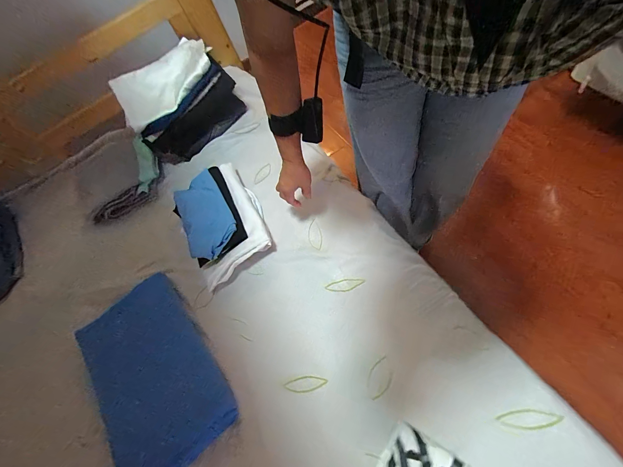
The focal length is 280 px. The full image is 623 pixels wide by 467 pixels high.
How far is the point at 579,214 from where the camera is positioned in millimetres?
865

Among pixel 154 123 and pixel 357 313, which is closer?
pixel 357 313

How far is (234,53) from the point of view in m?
0.847

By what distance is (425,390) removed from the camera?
1.541 feet

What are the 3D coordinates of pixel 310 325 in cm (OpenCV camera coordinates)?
(-0.3, 19.1, 57.3)

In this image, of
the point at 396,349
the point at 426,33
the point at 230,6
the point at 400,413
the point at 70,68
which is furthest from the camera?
the point at 230,6

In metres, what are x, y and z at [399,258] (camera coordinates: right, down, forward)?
(0.179, 0.051, 0.564)

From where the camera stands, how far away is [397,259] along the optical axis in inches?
22.24

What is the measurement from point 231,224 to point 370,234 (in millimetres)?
310

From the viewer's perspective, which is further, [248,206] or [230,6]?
[230,6]

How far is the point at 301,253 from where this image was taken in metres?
0.644

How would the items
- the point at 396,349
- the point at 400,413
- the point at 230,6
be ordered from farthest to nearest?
the point at 230,6 → the point at 396,349 → the point at 400,413

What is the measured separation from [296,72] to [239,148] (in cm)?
35.5

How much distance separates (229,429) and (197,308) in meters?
0.246

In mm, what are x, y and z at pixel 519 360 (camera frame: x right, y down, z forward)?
(346, 212, 460)

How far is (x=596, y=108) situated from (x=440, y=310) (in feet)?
2.916

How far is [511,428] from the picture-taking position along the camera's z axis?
0.424m

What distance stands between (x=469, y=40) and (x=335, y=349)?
505mm

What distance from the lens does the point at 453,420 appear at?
1.447 feet

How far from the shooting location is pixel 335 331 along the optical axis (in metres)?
0.557

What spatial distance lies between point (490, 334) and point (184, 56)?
91.2 cm

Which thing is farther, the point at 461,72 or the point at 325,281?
the point at 325,281

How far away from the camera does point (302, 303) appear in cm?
59.7
